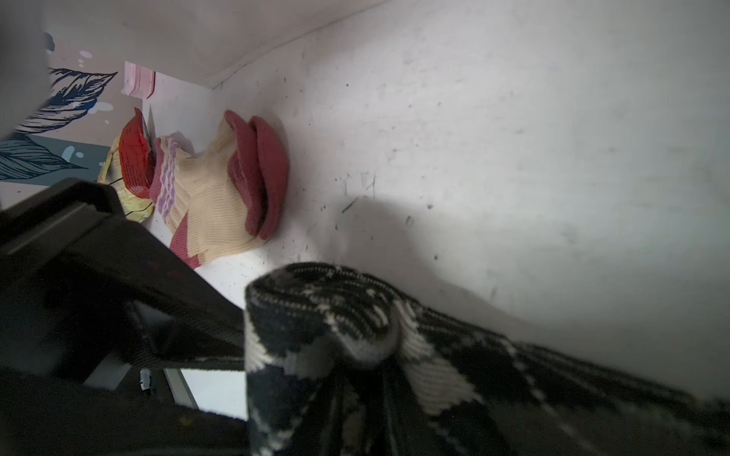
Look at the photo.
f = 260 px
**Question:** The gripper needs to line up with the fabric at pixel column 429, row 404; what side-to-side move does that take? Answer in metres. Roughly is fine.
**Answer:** right by 0.02 m

